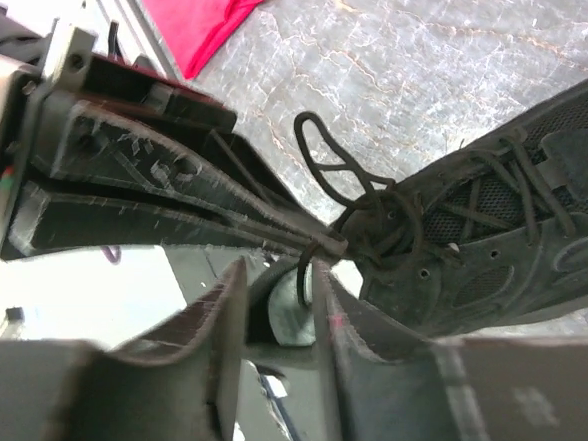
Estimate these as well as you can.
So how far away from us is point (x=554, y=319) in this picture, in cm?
22.6cm
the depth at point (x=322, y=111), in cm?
32.6cm
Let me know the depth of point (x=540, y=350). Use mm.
35mm
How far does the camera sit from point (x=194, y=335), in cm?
8.1cm
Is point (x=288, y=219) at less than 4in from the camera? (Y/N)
N
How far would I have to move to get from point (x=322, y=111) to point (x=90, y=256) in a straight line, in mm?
396mm
